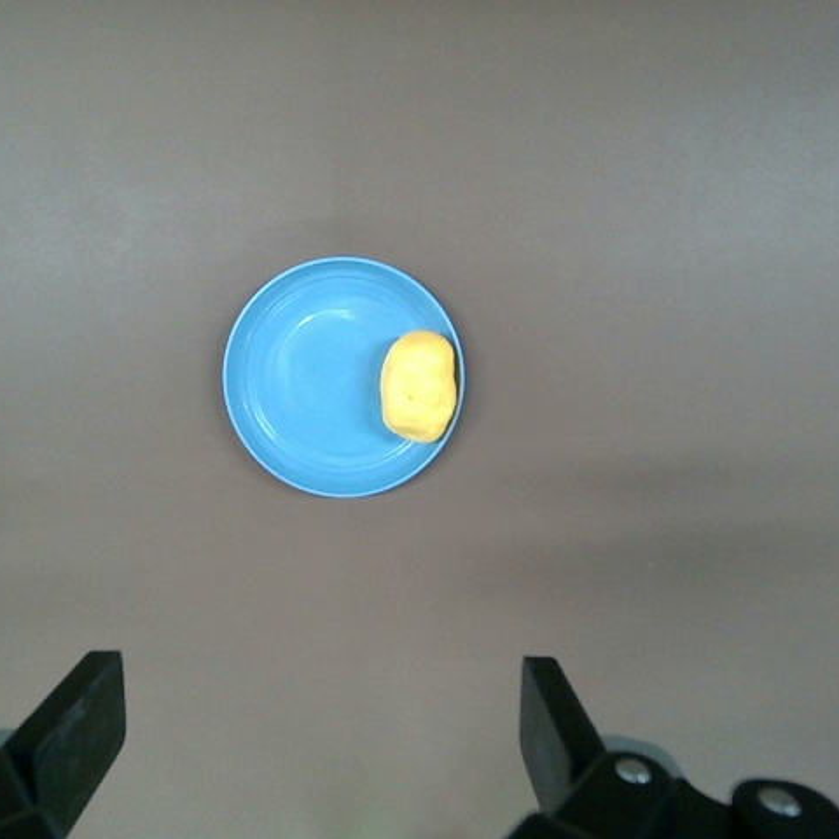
Starting from the current fingertip position, how should the arm move in the gripper frame to reach the plate located at (310, 374) (centimeters)? Answer: Head 3.9 centimetres left, 5.1 centimetres up and 42.4 centimetres forward.
Starting from the current fingertip position, how should the arm move in the gripper frame to reach the potato located at (422, 385) (centimeters)? Answer: Head 5.3 centimetres right, 4.5 centimetres up and 37.5 centimetres forward.
